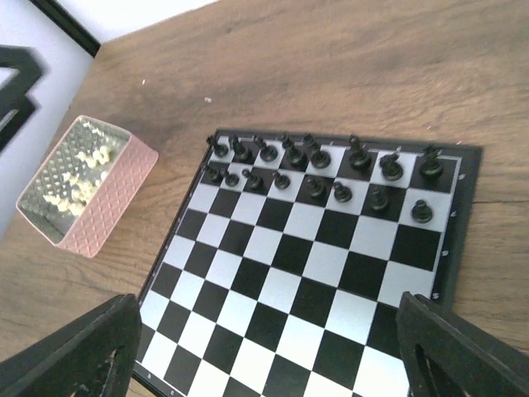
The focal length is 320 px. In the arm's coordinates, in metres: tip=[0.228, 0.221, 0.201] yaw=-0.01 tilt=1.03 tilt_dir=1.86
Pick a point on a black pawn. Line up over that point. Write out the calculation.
Black pawn: pixel (421, 211)
Going straight down, the gripper lands at: (374, 354)
Error right in the picture ≈ 0.052 m
Error up in the picture ≈ 0.095 m
Picture right, in the arm's axes = (cos(yaw), sin(yaw)) = (cos(-0.01), sin(-0.01)) = (1.000, -0.010)
Picture up, in the arm's axes = (-sin(yaw), cos(yaw)) = (0.010, 1.000)
Move = error right · picture right + error up · picture up = 0.052 · (1.000, -0.010) + 0.095 · (0.010, 1.000) = (0.053, 0.094) m
Target = tip + move = (0.228, 0.221) + (0.053, 0.094) = (0.281, 0.315) m
Distance to move = √(0.053² + 0.094²) = 0.108 m
Lined up before moving (within 0.02 m)? 0.108 ≥ 0.02, so no
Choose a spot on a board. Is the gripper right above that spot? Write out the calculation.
Board: pixel (270, 294)
Going straight down, the gripper lands at: (374, 354)
Error right in the picture ≈ -0.078 m
Error up in the picture ≈ 0.049 m
Picture right, in the arm's axes = (cos(yaw), sin(yaw)) = (cos(-0.01), sin(-0.01)) = (1.000, -0.010)
Picture up, in the arm's axes = (-sin(yaw), cos(yaw)) = (0.010, 1.000)
Move = error right · picture right + error up · picture up = -0.078 · (1.000, -0.010) + 0.049 · (0.010, 1.000) = (-0.078, 0.050) m
Target = tip + move = (0.228, 0.221) + (-0.078, 0.050) = (0.150, 0.271) m
Distance to move = √((-0.078)² + 0.050²) = 0.093 m
Lined up (within 0.02 m)? 0.093 ≥ 0.02, so no
